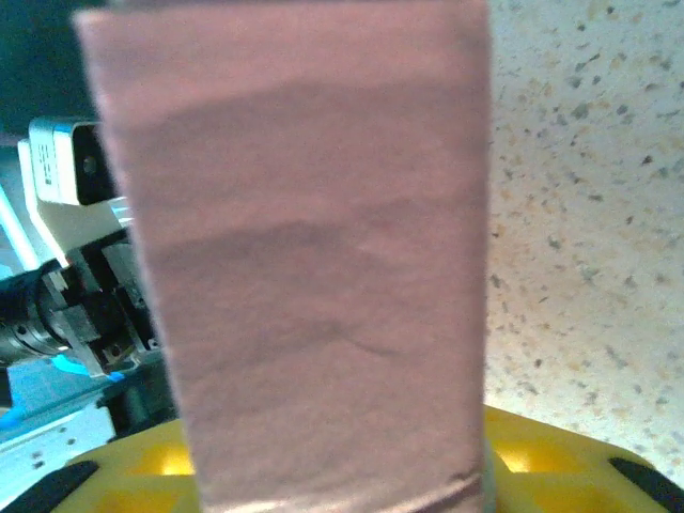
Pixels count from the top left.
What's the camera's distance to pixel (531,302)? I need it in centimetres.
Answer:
12.9
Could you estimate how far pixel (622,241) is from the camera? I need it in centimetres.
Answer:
10.1
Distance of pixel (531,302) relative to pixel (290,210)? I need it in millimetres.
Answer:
105
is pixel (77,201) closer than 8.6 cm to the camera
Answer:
No.
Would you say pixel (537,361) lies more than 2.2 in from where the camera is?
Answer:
Yes.
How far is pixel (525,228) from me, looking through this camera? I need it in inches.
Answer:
4.8
